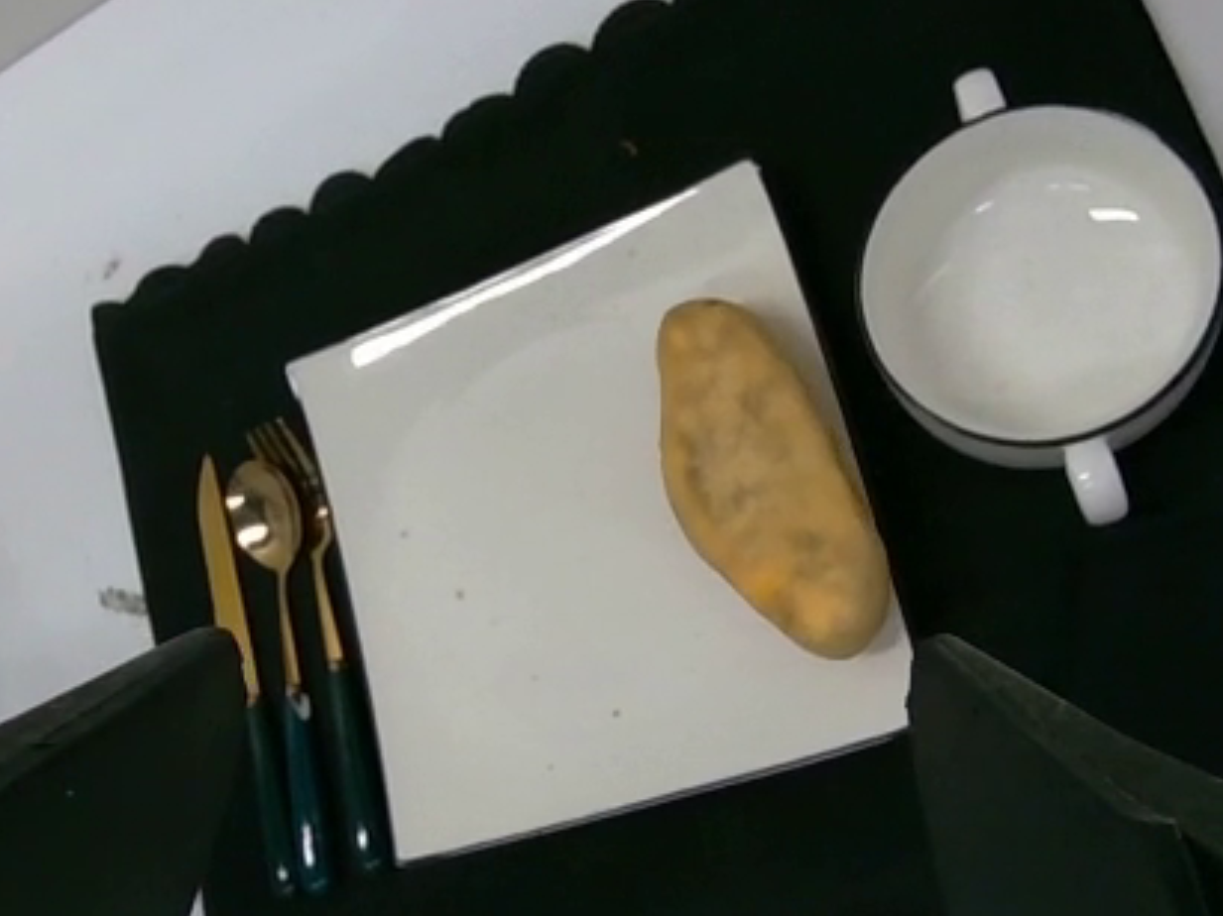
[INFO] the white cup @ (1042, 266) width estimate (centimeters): 10.7
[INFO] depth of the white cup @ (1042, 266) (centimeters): 38.0
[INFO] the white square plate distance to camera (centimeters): 43.8
